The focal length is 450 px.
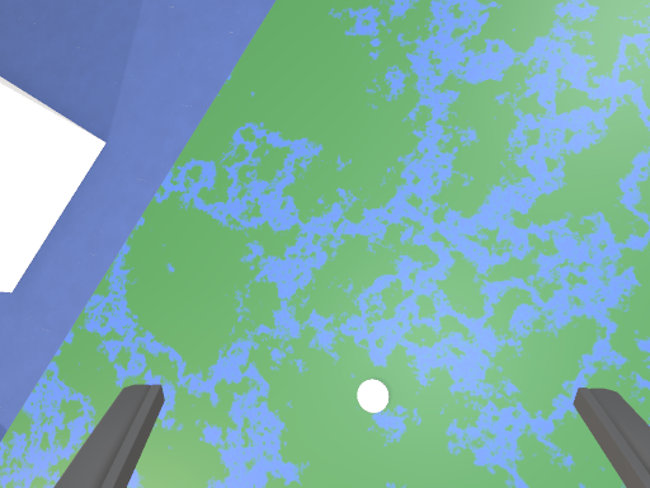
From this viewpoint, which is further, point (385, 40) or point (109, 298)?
point (109, 298)

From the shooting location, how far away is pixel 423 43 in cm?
32.9

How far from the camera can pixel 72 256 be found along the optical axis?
1.35 metres

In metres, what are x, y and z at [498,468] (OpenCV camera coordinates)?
(0.102, 0.131, 0.261)

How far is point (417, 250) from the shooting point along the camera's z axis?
0.30 m

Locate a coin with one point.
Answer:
[372,395]

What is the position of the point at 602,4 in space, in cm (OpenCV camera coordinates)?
(18.6, -16.0, 29.9)

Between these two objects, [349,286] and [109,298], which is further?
[109,298]

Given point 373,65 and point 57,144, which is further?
point 57,144

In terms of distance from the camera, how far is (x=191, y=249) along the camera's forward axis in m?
0.35

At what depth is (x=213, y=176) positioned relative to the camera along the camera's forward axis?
0.36 m

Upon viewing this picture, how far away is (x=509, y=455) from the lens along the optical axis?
0.26 m

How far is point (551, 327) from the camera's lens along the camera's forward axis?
0.27 m

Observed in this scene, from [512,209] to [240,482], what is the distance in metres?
0.26

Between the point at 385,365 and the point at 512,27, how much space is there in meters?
0.25

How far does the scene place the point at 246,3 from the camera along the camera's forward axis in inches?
53.79

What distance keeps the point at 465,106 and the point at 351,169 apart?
0.09 meters

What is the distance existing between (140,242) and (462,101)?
0.888ft
